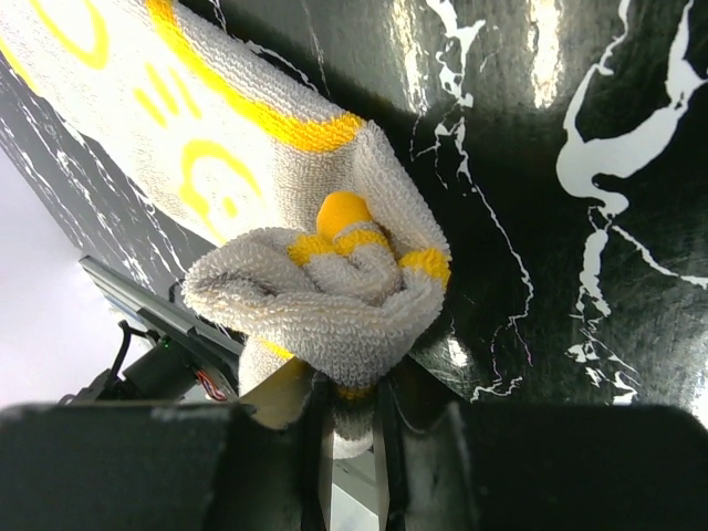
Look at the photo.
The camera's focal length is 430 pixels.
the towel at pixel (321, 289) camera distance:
4.4 inches
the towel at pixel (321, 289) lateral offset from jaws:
left: 0.3 inches
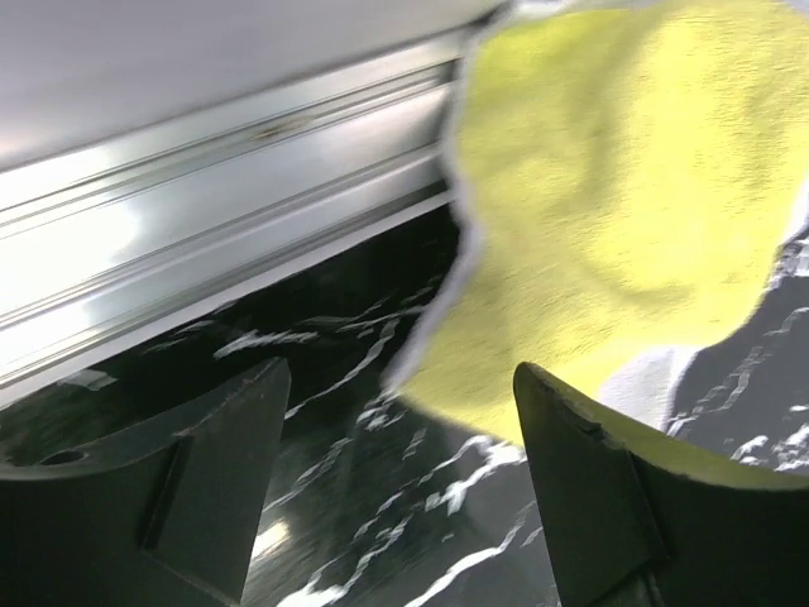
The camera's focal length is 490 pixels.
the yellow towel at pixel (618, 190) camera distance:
6.2 inches
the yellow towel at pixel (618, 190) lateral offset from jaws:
right: 2.8 inches
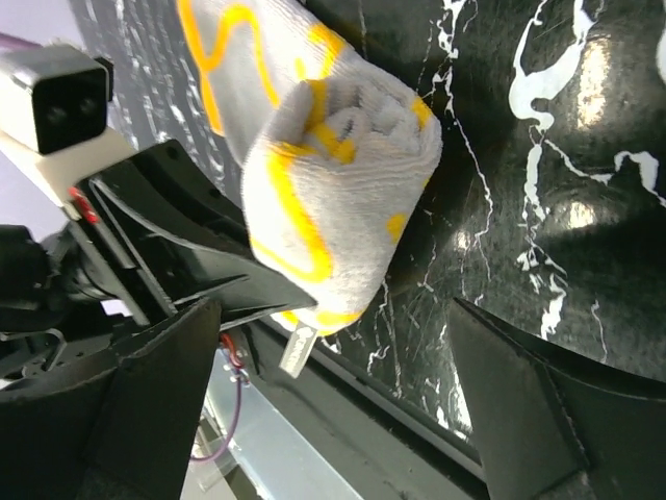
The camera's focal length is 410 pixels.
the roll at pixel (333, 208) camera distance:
5.6 inches
